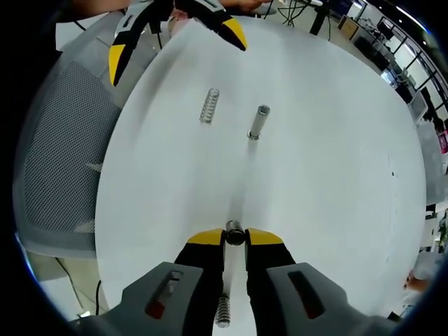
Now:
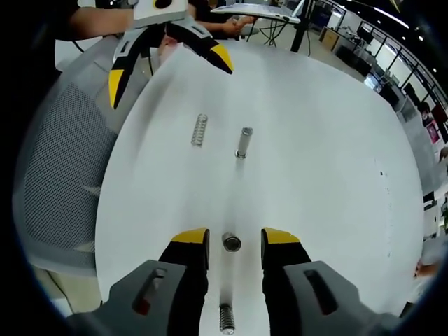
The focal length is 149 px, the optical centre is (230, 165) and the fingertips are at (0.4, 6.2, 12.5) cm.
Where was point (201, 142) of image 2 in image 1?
[211, 119]
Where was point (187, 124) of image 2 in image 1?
[196, 99]
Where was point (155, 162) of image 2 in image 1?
[160, 139]
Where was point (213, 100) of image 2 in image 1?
[225, 75]
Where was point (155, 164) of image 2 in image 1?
[160, 142]
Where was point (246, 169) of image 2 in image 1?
[258, 151]
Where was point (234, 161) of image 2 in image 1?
[246, 142]
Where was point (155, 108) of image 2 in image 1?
[162, 82]
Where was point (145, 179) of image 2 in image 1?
[149, 157]
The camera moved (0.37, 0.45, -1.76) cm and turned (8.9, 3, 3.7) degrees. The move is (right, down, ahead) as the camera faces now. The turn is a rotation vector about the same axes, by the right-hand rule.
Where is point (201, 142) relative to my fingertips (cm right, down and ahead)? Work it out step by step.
Same point in image 1: (211, 119)
Lens distortion: small
Corrected for the turn = (211, 119) rotated by (-8.9, -3, -3.7) degrees = (202, 145)
Parallax in y = 145 - 142 = 3 px, too small to triangulate
Depth: about 21.3 cm
Right of the camera = (x - centre x) * depth / focal length = (201 - 230) * 21.3 / 149 = -4.1 cm
Down from the camera = (y - centre y) * depth / focal length = (142 - 165) * 21.3 / 149 = -3.3 cm
Offset = (right, down, depth) - fingertips = (-4.1, -3.3, 21.3) - (0.4, 6.2, 12.5) = (-4.5, -9.5, 8.8) cm
Would closing now pinch that exact spot? no
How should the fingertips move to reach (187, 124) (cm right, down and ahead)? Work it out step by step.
Same point in image 1: (196, 99)
Lens distortion: small
Corrected for the turn = (196, 99) rotated by (-8.9, -3, -3.7) degrees = (186, 127)
Parallax in y = 127 - 124 = 3 px, too small to triangulate
Depth: about 22.7 cm
Right of the camera: about -7.0 cm
Down from the camera: about -6.6 cm
Offset = (right, down, depth) - fingertips = (-7.0, -6.6, 22.7) - (0.4, 6.2, 12.5) = (-7.4, -12.8, 10.2) cm
Would closing now pinch that exact spot? no
